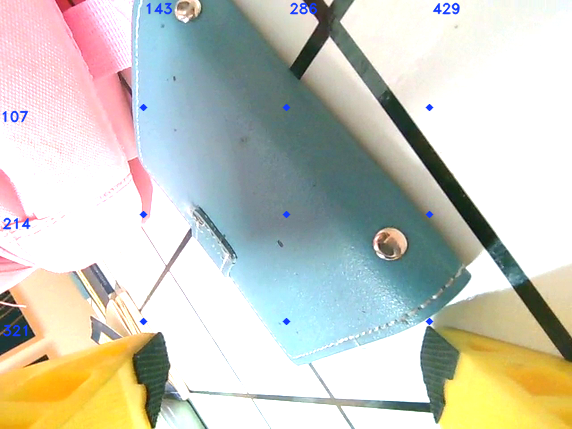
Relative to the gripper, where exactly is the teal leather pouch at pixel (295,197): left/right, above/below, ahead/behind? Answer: 0.0 in right, 1.5 in up, 0.5 in forward
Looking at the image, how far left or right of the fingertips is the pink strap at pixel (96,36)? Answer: 2.9 in left
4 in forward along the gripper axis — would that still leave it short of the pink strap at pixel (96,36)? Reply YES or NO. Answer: NO
